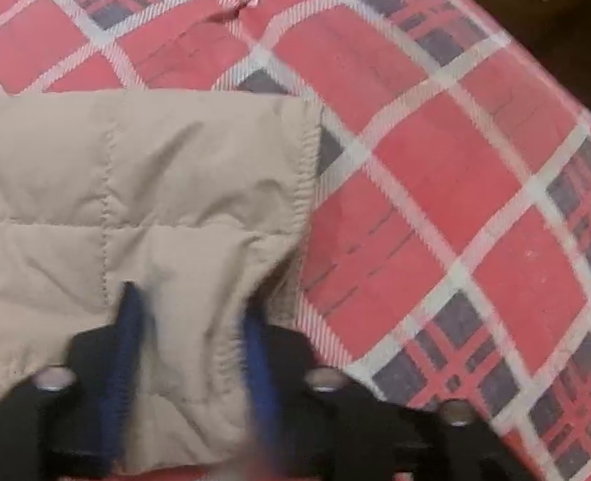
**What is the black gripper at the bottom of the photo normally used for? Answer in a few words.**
Grasping and moving objects

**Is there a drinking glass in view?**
No, there is no drinking glass in view.

**Is the camera more than 30 centimeters away from the red plaid woven bedspread seen at column 440, row 178? Answer yes or no.**
no

**Please identify which of point column 251, row 379 and point column 72, row 439 is nearest the camera.**
point column 72, row 439

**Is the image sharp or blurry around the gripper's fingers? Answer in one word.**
Blurry

